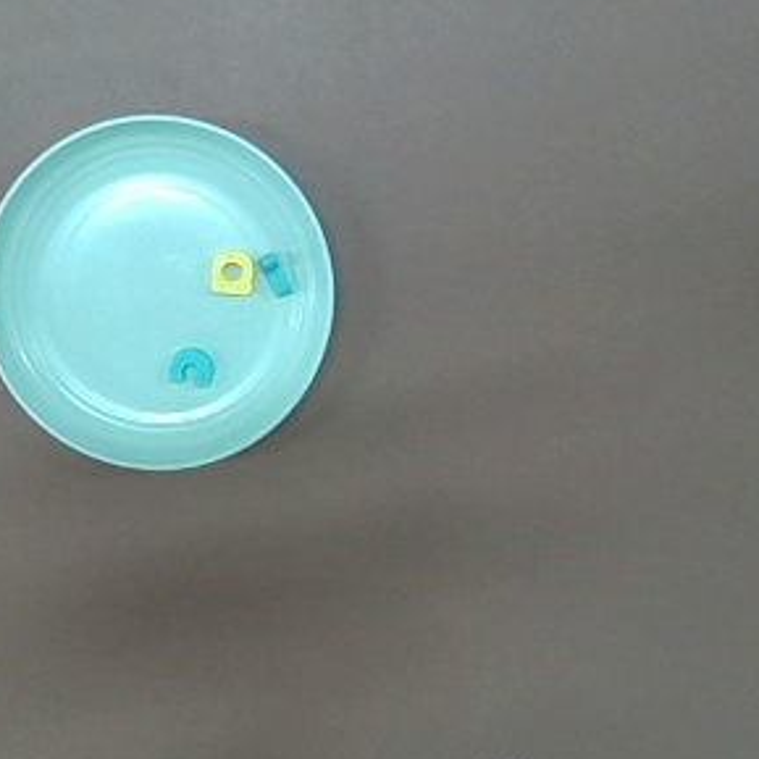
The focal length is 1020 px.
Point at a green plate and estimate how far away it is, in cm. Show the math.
Pixel: (114, 229)
Edge pixels: (156, 116), (156, 468)
Size in pixels = 468 - 116 = 352 px
Physical size ≈ 19.6 cm
Distance from the camera = focal length × physical size / size in pixels = 1020 × 19.6 / 352 = 56.8 cm
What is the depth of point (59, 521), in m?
0.616
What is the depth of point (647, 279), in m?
0.592
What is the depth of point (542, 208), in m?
0.583
